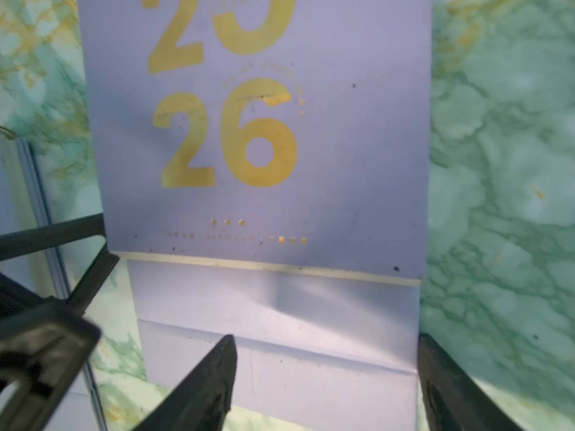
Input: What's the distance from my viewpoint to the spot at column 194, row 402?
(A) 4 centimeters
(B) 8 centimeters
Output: B
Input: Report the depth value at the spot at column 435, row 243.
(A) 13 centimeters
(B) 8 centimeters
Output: B
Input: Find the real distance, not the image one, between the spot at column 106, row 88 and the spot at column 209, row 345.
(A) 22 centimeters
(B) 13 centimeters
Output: B
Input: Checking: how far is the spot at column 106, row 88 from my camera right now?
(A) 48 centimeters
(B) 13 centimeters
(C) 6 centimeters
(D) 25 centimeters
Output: B
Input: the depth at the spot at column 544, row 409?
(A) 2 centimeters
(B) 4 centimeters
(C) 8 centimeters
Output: C
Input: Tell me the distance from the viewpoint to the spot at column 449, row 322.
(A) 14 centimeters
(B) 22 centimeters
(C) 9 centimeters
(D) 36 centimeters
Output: C
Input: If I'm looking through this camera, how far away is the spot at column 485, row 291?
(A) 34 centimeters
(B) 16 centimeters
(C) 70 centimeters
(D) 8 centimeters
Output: D
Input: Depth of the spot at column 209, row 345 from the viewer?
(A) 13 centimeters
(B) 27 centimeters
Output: A
